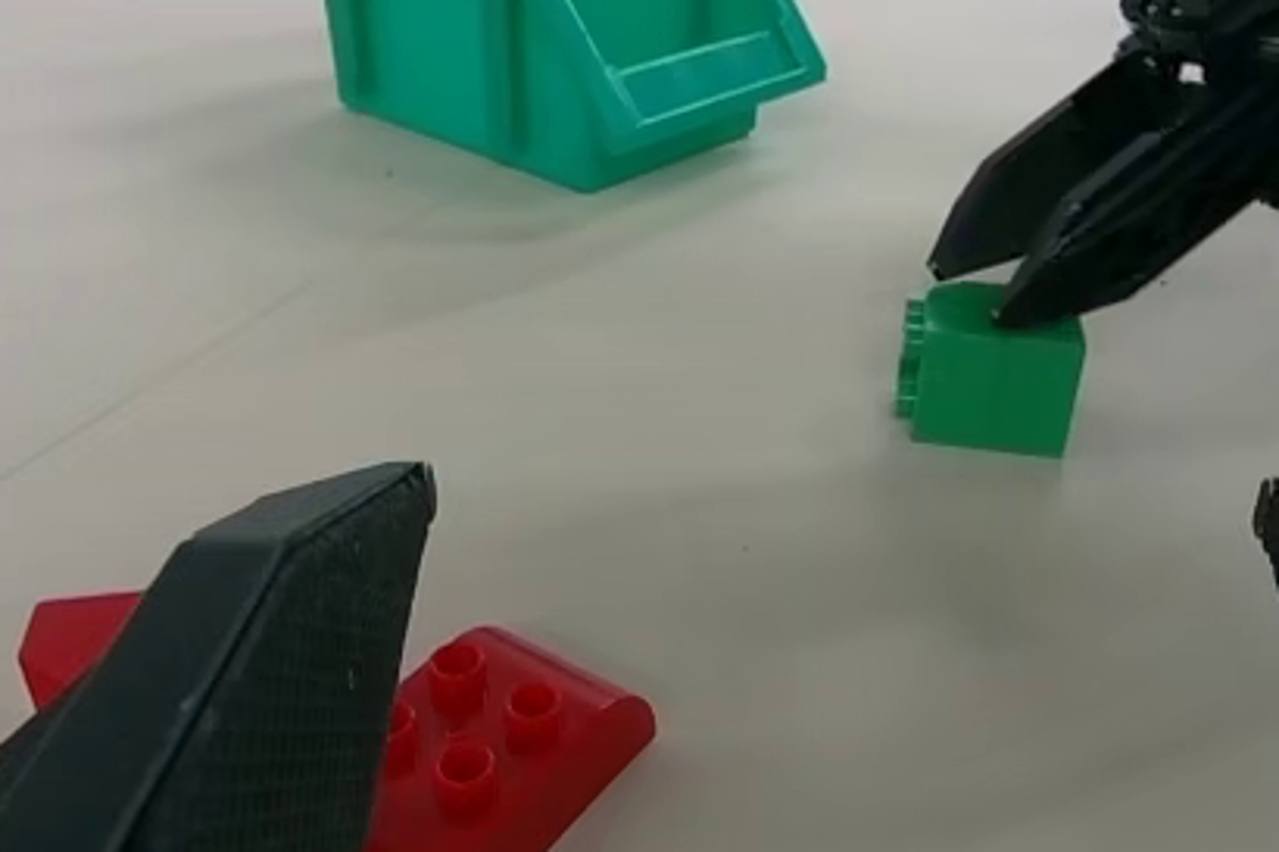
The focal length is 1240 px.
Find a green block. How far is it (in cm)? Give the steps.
Position in the image: (987, 385)
Opposite edges: (903, 356), (1077, 378)
Size in pixels = sqrt((1077 - 903)**2 + (378 - 356)**2) = 175 px
True size ~ 4.2 cm
Distance from the camera = focal length * true size / size in pixels = 1240 * 4.2 / 175 = 29.8 cm
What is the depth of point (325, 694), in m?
0.078
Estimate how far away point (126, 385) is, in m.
0.318
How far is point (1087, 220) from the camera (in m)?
0.281
